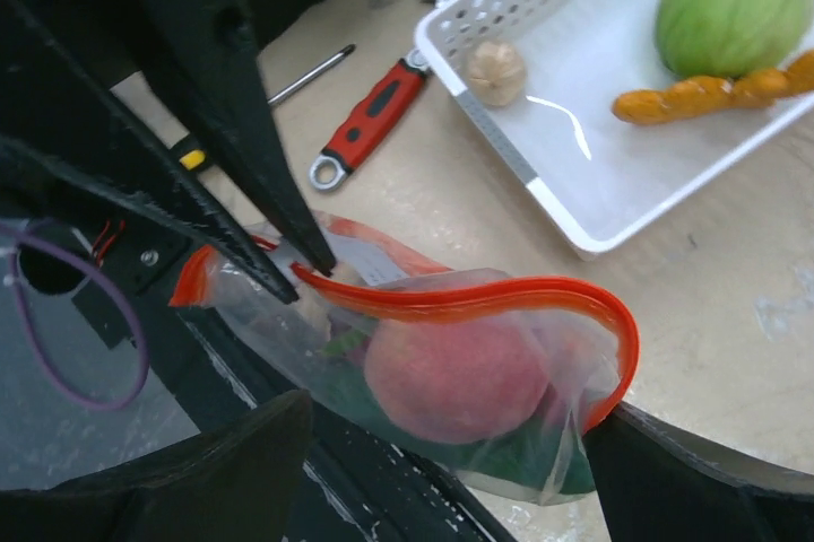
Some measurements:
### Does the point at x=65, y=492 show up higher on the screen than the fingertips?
No.

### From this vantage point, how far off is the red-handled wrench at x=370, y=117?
Along the camera's viewing axis, the red-handled wrench at x=370, y=117 is 416mm out.

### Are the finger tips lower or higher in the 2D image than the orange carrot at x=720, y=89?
In the 2D image, the finger tips appear lower than the orange carrot at x=720, y=89.

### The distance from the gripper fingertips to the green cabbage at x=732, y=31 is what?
The distance separating the green cabbage at x=732, y=31 from the fingertips is 321mm.

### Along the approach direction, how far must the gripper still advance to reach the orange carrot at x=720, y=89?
The remaining forward travel before the fingers are even with the orange carrot at x=720, y=89 is 245mm.

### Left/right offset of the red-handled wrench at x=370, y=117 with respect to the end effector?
Lining my fingers up with the red-handled wrench at x=370, y=117 takes a sideways move of 62mm left.

